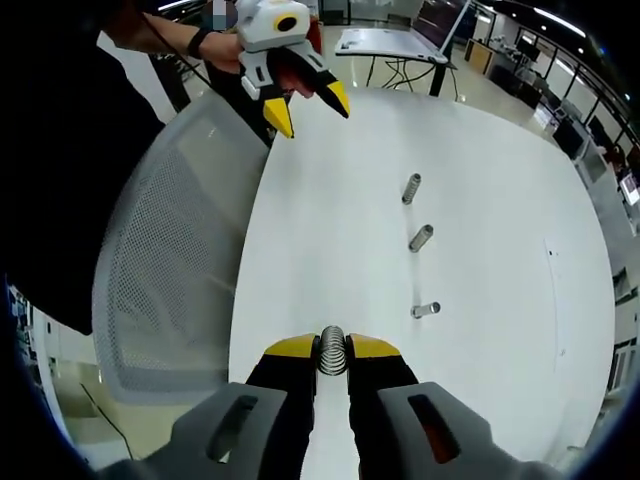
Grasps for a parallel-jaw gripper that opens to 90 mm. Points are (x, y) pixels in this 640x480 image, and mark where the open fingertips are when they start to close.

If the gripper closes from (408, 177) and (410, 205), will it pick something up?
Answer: Yes

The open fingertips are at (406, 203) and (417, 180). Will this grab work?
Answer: Yes

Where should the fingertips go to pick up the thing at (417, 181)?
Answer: [[393, 189], [426, 191]]

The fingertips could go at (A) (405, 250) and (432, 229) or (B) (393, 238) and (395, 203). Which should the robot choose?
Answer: A

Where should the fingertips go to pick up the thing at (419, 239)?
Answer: [[409, 231], [430, 249]]

